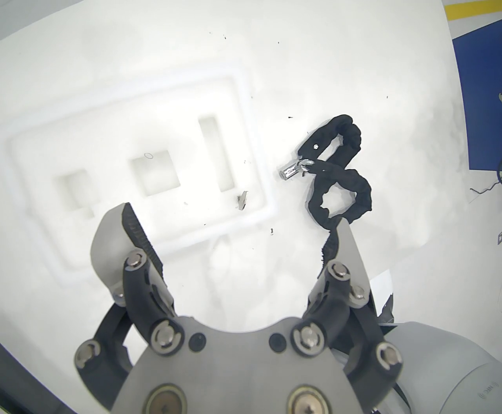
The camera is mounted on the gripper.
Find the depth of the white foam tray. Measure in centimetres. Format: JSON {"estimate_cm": 22.9}
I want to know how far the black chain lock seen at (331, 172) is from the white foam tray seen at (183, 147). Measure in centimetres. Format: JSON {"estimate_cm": 20.9}
